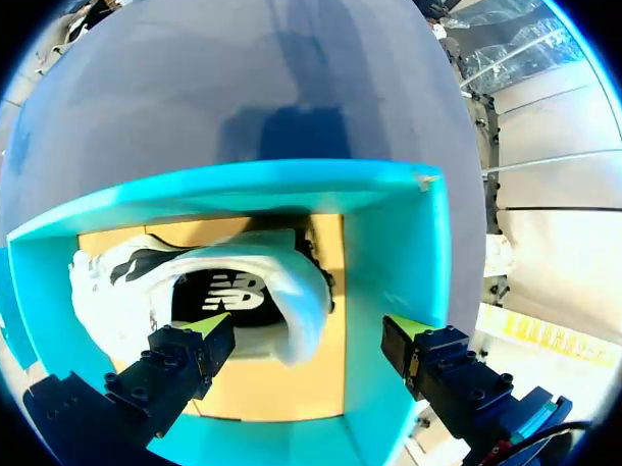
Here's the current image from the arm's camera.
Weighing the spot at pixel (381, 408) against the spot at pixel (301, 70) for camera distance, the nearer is the spot at pixel (381, 408).
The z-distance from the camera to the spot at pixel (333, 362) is 220 mm.
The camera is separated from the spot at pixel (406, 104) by 221 mm.
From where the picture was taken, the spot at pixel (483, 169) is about 1093 mm away.
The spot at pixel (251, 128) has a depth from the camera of 199 mm.
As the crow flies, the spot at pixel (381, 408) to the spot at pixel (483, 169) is 1609 mm.
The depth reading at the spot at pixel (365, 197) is 112 mm.
